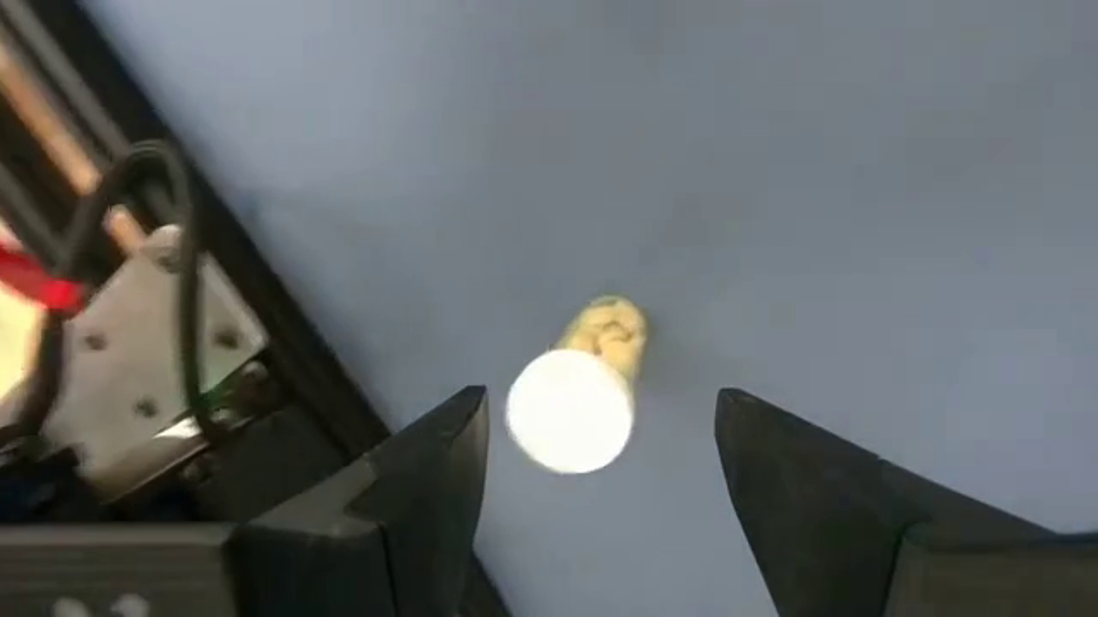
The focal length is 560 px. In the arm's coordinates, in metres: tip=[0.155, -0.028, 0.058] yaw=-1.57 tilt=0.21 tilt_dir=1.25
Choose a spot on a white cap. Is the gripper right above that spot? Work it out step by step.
White cap: pixel (570, 396)
Spot straight below the gripper: (607, 400)
Error right in the picture ≈ -0.008 m
Error up in the picture ≈ 0.000 m
Picture right, in the arm's axes = (cos(yaw), sin(yaw)) = (cos(-1.57), sin(-1.57)) = (0.001, -1.000)
Picture up, in the arm's axes = (-sin(yaw), cos(yaw)) = (1.000, 0.001)
Move = error right × picture right + error up × picture up = -0.008 × (0.001, -1.000) + 0.000 × (1.000, 0.001) = (0.000, 0.008) m
Goal = tip + move = (0.155, -0.028) + (0.000, 0.008) = (0.155, -0.020) m
Distance to move = √(0.000² + 0.008²) = 0.008 m
Lined up (within 0.02 m)? 0.008 < 0.02, so yes
